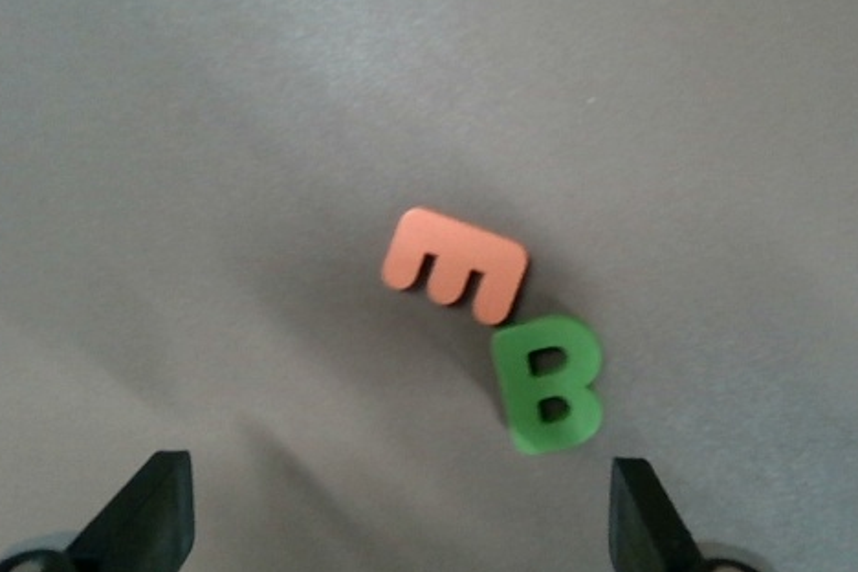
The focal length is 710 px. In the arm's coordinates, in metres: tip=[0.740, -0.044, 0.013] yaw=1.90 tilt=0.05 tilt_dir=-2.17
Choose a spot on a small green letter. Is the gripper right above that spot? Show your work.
Small green letter: pixel (541, 429)
Where the gripper would land: (409, 464)
Error right in the picture ≈ 0.032 m
Error up in the picture ≈ 0.011 m
Picture right, in the arm's axes = (cos(yaw), sin(yaw)) = (cos(1.90), sin(1.90)) = (-0.323, 0.946)
Picture up, in the arm's axes = (-sin(yaw), cos(yaw)) = (-0.946, -0.323)
Move = error right · picture right + error up · picture up = 0.032 · (-0.323, 0.946) + 0.011 · (-0.946, -0.323) = (-0.021, 0.027) m
Target = tip + move = (0.740, -0.044) + (-0.021, 0.027) = (0.719, -0.017) m
Length of the move = √((-0.021)² + 0.027²) = 0.034 m
Lined up (within 0.02 m)? 0.034 ≥ 0.02, so no
